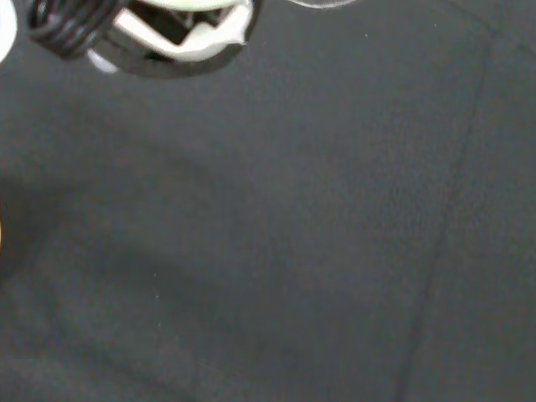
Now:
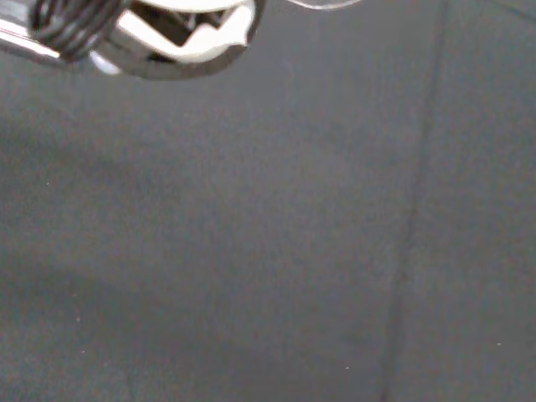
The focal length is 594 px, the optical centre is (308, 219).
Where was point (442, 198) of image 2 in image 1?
[460, 226]
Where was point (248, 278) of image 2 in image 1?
[294, 278]
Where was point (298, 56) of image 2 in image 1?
[350, 81]
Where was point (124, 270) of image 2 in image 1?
[195, 259]
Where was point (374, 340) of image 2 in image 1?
[392, 345]
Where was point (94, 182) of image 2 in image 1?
[174, 178]
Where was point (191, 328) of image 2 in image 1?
[246, 315]
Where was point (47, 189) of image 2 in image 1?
[135, 179]
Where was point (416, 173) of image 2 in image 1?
[440, 202]
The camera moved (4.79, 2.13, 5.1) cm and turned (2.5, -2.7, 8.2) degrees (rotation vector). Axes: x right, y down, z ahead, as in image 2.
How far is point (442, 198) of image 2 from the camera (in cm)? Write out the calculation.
Match in image 1: (460, 226)
Lens distortion: small
Without the rotation = (460, 226) rotated by (-2.5, 2.7, -8.2) degrees = (492, 228)
Parallax in x = 492 - 442 = 50 px
Pixels from centre = 492 - 308 = 184 px
Depth = (focal length × move right - pixels from centre × move ahead) / parallax = (594 × 4.79 - 184 × 5.1) / 50 = (2845.26 - 938.4) / 50 = 1906.86 / 50 = 38.1 cm
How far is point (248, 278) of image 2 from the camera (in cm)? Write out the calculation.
Match in image 1: (294, 278)
Lens distortion: small
Without the rotation = (294, 278) rotated by (-2.5, 2.7, -8.2) degrees = (332, 304)
Parallax in x = 332 - 248 = 84 px
Pixels from centre = 332 - 308 = 24 px
Depth = (focal length × move right - pixels from centre × move ahead) / parallax = (594 × 4.79 - 24 × 5.1) / 84 = (2845.26 - 122.4) / 84 = 2722.86 / 84 = 32.4 cm
